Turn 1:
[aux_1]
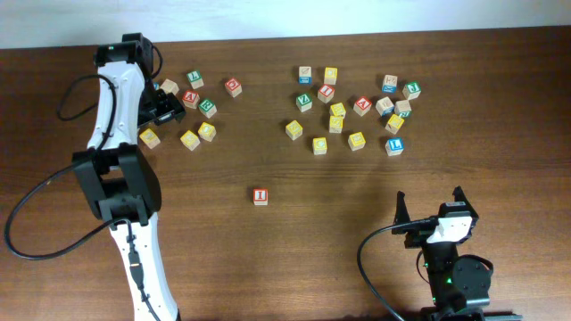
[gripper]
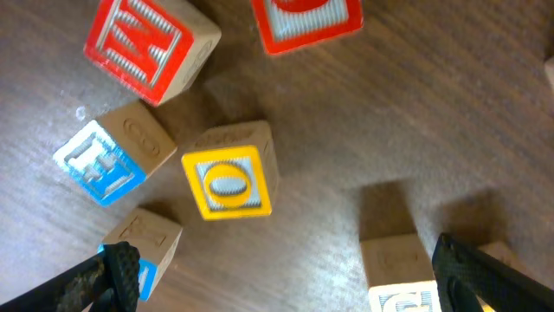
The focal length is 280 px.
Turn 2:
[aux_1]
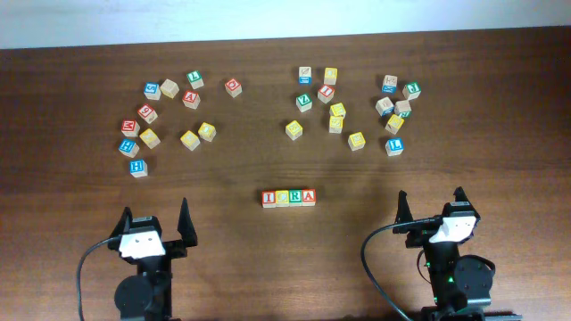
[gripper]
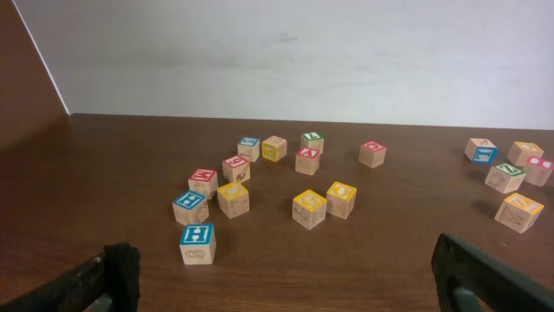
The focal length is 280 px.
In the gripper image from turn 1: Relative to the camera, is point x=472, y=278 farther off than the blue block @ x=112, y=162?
No.

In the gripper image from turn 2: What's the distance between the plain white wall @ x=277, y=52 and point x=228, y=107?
Approximately 16.6 centimetres.

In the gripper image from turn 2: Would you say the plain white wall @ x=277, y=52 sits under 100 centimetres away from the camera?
Yes.

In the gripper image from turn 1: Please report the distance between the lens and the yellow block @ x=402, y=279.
Close to 12.2 centimetres.

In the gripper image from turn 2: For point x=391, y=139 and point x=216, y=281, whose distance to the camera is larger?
Point x=391, y=139 lies farther out.

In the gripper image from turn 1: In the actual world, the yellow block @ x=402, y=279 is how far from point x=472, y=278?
Just about 5.9 centimetres.

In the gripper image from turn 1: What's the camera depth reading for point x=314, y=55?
That's 11.3 centimetres.

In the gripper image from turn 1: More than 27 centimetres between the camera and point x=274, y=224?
No.

